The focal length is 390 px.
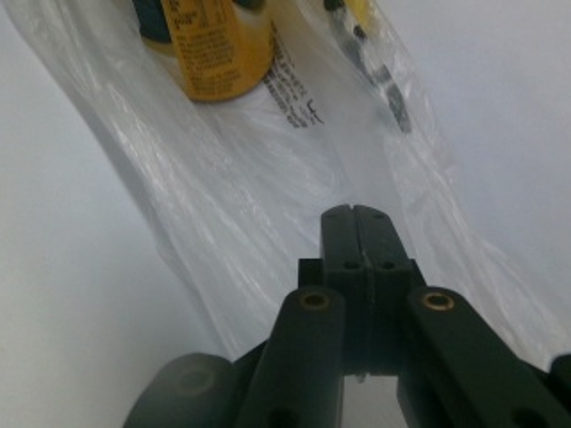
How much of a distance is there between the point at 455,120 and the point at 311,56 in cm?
7.7

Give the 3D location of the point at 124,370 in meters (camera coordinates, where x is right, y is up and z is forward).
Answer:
(-0.058, -0.056, 0.144)

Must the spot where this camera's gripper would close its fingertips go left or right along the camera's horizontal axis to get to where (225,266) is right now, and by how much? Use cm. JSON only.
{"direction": "left", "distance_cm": 4.1}

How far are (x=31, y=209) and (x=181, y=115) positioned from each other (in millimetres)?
74

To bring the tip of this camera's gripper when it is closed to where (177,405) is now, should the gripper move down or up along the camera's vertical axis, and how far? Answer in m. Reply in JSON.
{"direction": "down", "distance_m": 0.019}

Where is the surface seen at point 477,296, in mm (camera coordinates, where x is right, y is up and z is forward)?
(75, -32, 146)

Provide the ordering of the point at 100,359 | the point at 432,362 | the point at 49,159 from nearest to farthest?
1. the point at 432,362
2. the point at 100,359
3. the point at 49,159

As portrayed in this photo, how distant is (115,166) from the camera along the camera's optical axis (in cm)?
17.7

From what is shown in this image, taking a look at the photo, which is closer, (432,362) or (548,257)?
(432,362)

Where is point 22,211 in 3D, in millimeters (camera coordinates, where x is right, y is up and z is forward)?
(-110, 1, 172)

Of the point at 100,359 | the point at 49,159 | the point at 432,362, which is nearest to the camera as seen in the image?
the point at 432,362

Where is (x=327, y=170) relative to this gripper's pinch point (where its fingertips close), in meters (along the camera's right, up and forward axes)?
(0.001, 0.026, 0.060)

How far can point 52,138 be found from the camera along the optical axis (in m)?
0.18

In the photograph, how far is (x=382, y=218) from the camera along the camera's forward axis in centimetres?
10.6

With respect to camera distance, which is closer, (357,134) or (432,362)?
(432,362)

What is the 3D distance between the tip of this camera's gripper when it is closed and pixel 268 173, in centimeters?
7.1

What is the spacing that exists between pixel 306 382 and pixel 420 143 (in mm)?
146

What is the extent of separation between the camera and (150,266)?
0.16m

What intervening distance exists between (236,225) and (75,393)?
0.269 feet

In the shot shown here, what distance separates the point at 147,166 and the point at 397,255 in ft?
0.42

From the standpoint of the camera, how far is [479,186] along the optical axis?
6.53 inches

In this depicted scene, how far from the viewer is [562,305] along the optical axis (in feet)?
0.48

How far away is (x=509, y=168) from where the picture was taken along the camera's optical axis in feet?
0.55

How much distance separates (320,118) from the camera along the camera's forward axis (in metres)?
0.18

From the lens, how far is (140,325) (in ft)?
0.49

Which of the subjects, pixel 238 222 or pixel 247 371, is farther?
pixel 238 222

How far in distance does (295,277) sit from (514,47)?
169 mm
